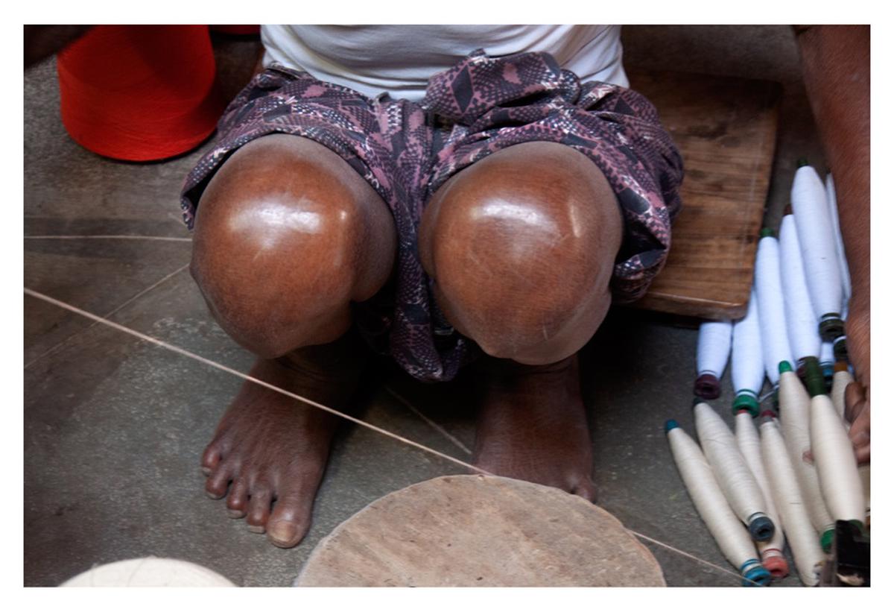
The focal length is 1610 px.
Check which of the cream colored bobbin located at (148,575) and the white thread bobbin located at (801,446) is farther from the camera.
white thread bobbin
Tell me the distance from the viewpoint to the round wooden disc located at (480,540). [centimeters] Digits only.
132.1
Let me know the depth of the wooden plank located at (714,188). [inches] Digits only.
69.9
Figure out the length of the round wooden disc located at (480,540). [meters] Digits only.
0.275
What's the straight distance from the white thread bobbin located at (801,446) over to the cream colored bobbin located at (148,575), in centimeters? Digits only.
65.9
